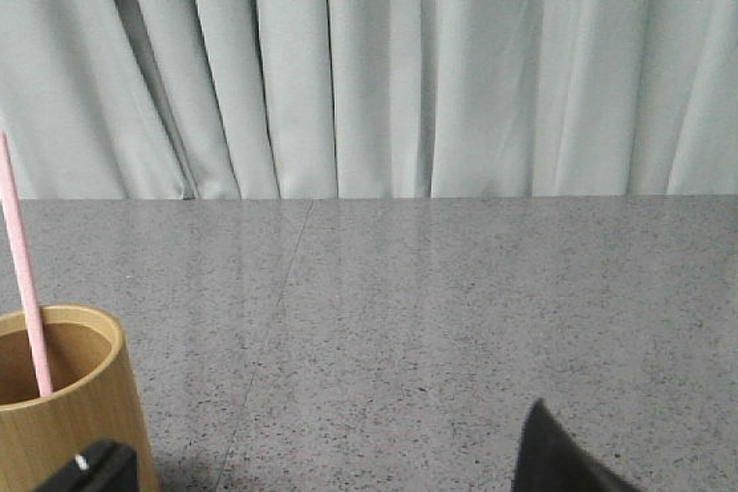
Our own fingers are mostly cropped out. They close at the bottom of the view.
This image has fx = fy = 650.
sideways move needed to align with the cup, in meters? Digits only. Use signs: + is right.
-0.12
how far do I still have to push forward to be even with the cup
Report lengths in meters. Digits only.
0.13
